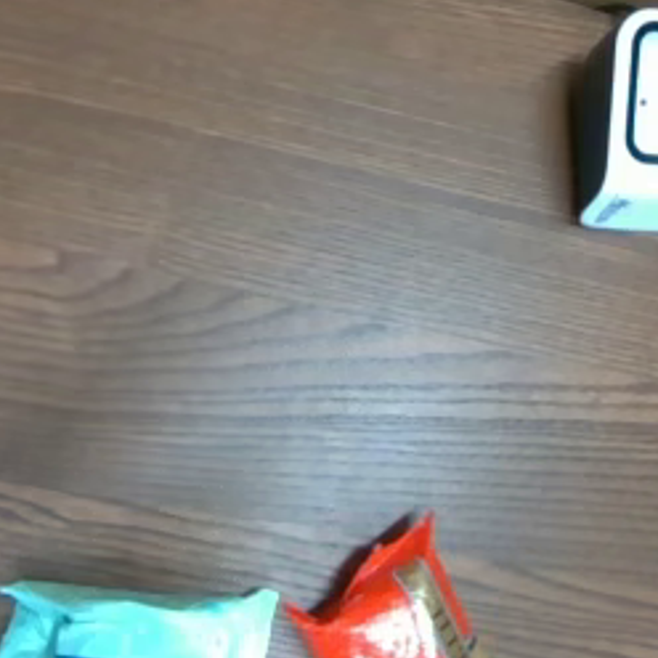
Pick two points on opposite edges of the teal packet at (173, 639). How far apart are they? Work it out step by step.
True span ≈ 12.5 cm
Endpoints: (3, 639), (269, 639)
Span in the image = 269 − 3 = 266 px
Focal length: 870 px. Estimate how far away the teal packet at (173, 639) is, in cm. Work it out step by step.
Distance = focal length × true span ÷ span in the image = 870 × 12.5 ÷ 266 = 40.9 cm
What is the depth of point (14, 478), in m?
0.438
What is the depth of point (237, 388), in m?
0.479
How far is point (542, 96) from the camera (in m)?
0.588
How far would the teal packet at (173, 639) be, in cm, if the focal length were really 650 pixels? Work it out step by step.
Distance = focal length × true span ÷ span in the image = 650 × 12.5 ÷ 266 = 30.5 cm
